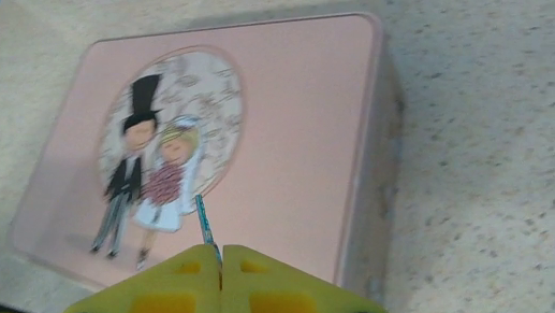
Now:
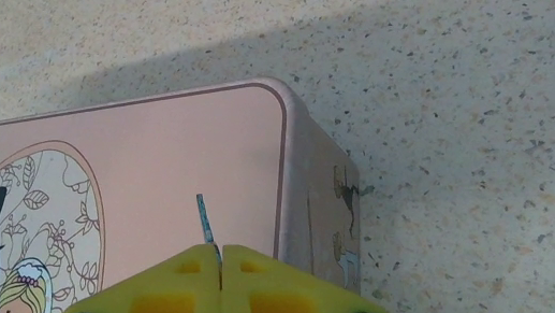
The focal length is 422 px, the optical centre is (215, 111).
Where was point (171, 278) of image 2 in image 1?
on the gripper
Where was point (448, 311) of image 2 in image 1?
[484, 147]
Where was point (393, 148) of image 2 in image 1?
[460, 51]
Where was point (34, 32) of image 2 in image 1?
out of view
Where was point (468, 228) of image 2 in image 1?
[506, 100]
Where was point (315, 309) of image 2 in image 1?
on the gripper
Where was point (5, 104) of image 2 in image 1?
[130, 14]
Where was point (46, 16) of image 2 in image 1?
out of view
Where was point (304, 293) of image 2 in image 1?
on the gripper
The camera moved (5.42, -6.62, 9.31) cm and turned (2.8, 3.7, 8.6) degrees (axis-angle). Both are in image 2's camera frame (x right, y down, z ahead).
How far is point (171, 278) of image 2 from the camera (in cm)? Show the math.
Same point in image 1: it moves with the camera, so can't triangulate
Estimated depth: about 7.6 cm
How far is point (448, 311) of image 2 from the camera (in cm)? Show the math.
Same point in image 1: (484, 147)
Lens distortion: small
With the camera's turn undone = (484, 147) rotated by (-2.8, -3.7, -8.6) degrees = (452, 129)
Disparity in y = 129 - 311 = -182 px
Pixels from centre = 129 - 111 = 18 px
Depth = (focal length * move down - pixels from centre * move ahead) / disparity = (422 * (-6.62) - 18 * 9.31) / (-182) = (-2793.64 - 167.58) / (-182) = -2961.22 / (-182) = 16.3 cm
